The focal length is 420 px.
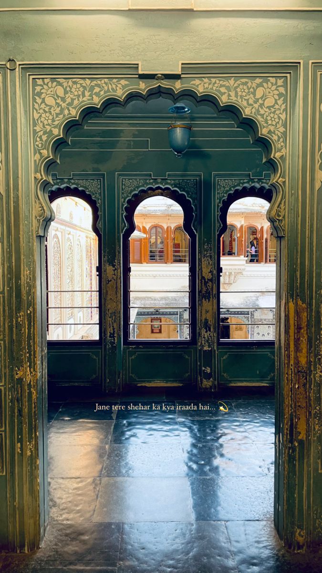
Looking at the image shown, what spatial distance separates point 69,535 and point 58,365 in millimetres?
3401

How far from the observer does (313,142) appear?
2.71m

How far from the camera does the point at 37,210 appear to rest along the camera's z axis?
9.17 ft

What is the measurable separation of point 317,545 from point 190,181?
466 cm

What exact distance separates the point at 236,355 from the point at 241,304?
10.1 meters

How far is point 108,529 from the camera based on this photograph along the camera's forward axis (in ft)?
9.85

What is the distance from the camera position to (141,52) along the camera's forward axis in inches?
106

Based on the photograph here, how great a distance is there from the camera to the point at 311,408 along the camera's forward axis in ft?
9.20

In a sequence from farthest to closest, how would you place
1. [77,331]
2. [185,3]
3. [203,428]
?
[77,331], [203,428], [185,3]

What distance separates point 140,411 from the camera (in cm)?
534

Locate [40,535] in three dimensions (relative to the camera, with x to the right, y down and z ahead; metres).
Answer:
(-0.80, 1.66, 2.81)

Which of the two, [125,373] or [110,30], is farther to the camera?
[125,373]

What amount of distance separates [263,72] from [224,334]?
10598mm

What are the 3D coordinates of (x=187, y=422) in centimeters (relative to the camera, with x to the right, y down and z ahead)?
(31, 160, 496)

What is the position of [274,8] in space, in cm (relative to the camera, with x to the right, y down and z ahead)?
(72, -175, 267)

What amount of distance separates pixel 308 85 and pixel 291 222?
0.86 m

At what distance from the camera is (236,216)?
17000 mm

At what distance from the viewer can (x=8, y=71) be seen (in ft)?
8.79

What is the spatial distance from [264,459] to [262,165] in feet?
13.1

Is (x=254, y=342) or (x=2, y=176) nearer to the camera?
(x=2, y=176)

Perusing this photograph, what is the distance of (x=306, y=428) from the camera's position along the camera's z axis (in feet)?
9.18

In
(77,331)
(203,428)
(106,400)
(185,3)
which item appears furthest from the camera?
(77,331)
